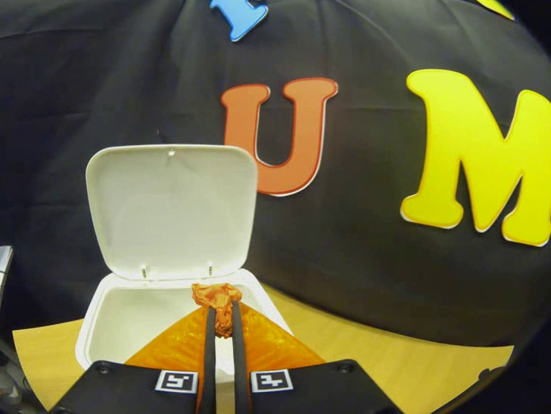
Operator: What depth does the camera see pixel (394,253) at?
Robot: 41 cm
Operator: Work out how far pixel (36,234) is from the camera's viewpoint.
Robot: 59 cm
Operator: Could you estimate how far the crumpled paper at pixel (216,297) is from the camera?
Robot: 14 cm
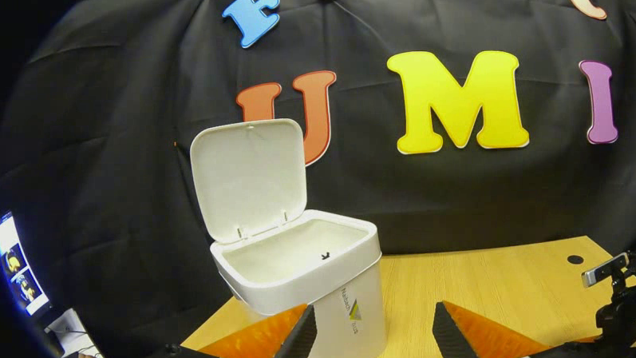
Operator: What depth does the camera see pixel (585,200) at?
Robot: 43 cm
Operator: Work out how far pixel (179,236) is from the camera's viewpoint.
Robot: 79 cm
Operator: Could you estimate how far pixel (368,155) is from the camera?
Robot: 64 cm
